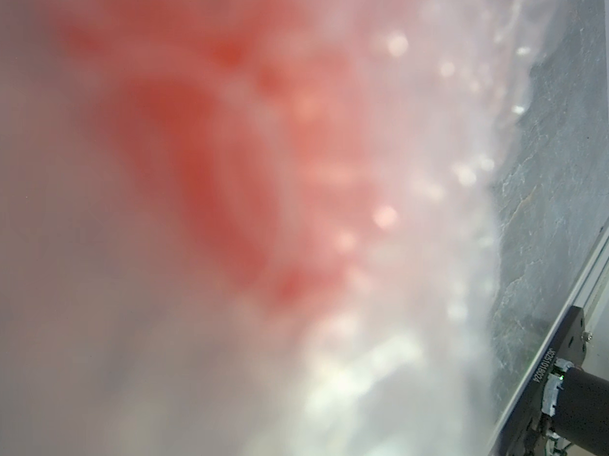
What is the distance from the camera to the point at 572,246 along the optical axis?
0.349 meters

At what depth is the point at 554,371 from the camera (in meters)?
0.317

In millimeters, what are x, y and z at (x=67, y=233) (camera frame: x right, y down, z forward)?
(-66, 1, 93)

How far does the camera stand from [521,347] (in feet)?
0.958

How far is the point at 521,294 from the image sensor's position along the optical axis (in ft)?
0.924

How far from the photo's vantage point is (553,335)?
0.340 m

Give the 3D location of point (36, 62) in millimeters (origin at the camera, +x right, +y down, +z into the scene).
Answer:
(-70, -41, 84)

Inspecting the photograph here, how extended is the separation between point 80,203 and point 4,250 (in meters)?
0.020

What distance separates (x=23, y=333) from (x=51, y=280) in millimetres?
14

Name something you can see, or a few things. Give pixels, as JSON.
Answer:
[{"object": "red wine glass", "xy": [222, 143]}]

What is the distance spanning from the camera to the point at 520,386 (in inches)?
11.71

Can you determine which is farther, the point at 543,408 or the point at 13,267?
the point at 543,408

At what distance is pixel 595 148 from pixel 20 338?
1.671ft

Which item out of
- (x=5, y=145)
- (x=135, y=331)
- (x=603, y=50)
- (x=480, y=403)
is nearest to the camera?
(x=5, y=145)

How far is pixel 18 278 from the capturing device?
88 mm

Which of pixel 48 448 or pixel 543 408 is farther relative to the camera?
pixel 543 408

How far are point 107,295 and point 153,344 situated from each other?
0.070ft

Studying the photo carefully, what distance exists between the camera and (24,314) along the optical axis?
90 millimetres
